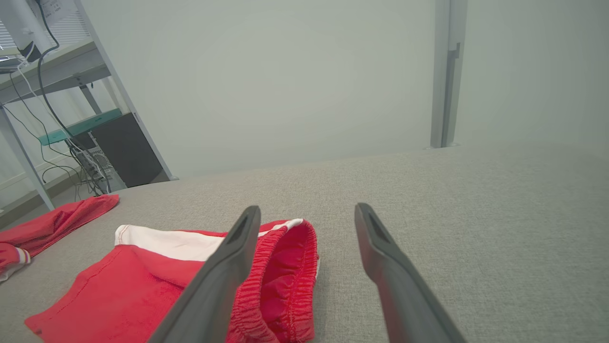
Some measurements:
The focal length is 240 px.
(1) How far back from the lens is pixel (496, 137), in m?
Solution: 0.635
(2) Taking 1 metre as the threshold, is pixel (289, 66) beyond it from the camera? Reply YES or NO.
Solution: NO
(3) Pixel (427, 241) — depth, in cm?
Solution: 23.1
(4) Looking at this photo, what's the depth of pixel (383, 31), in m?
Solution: 0.574
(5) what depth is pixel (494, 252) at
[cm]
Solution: 20.6
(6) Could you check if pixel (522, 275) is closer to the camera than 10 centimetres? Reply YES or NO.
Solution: NO
